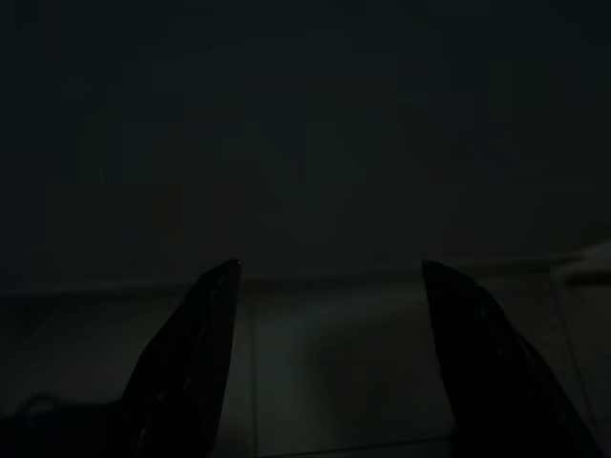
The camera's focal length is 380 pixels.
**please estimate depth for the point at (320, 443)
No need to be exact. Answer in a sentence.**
The z-distance from the camera to the point at (320, 443) is 0.64 metres.

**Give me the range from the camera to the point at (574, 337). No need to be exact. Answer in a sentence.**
From where the picture was taken, the point at (574, 337) is about 0.75 metres away.

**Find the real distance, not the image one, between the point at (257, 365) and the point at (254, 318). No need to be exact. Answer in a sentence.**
The segment joining the point at (257, 365) and the point at (254, 318) has a length of 0.08 metres.

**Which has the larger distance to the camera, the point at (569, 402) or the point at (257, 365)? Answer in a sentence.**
Given the point at (569, 402) and the point at (257, 365), the farther one from the lens is the point at (257, 365).

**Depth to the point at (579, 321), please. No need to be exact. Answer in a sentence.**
The depth of the point at (579, 321) is 0.76 metres.

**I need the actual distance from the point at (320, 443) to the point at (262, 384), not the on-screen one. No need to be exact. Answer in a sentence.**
Measured point to point, the point at (320, 443) and the point at (262, 384) are 0.14 metres apart.

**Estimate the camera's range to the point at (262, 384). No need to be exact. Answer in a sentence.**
From the viewpoint of this photo, the point at (262, 384) is 0.65 metres away.

